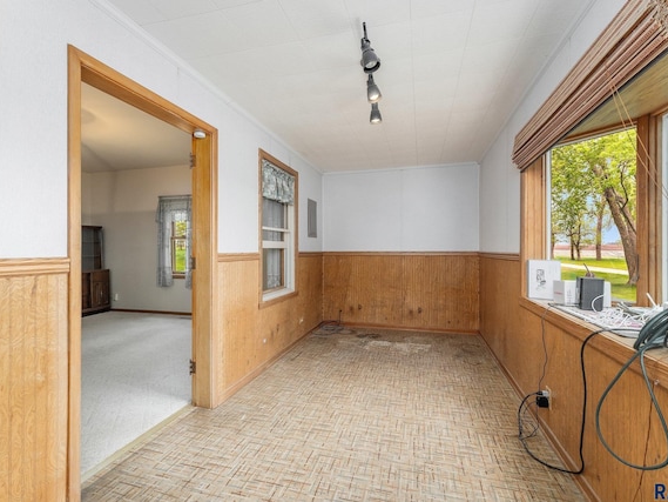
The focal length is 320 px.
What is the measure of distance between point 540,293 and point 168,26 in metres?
2.94

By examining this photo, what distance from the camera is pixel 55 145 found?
1405mm

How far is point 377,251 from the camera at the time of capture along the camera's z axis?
5.09 meters

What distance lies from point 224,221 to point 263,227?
33.2 inches

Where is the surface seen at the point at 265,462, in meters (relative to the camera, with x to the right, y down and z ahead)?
(-0.39, 1.21, 1.83)

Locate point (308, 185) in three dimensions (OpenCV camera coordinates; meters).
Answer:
(-0.38, -0.96, 4.71)

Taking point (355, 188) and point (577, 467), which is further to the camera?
point (355, 188)

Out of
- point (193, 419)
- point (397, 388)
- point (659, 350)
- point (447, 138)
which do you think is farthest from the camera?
point (447, 138)

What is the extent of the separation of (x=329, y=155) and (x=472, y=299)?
2.90 metres

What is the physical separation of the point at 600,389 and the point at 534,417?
3.15ft

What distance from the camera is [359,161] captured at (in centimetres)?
462

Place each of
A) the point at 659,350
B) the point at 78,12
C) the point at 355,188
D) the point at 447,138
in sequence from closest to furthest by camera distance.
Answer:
the point at 659,350
the point at 78,12
the point at 447,138
the point at 355,188

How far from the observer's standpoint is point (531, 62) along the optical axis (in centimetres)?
213

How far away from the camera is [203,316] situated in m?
2.45

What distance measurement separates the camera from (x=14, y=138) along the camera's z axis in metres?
1.26

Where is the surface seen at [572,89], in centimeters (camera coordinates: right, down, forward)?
(124, -84, 168)

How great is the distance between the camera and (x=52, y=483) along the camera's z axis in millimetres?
1399

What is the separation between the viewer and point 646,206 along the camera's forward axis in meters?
2.01

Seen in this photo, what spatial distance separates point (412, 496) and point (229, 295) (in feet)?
6.12

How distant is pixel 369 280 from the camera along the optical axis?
509cm

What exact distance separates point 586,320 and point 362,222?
3.66 metres

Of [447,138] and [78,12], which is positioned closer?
[78,12]

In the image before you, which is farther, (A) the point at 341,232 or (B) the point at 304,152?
(A) the point at 341,232
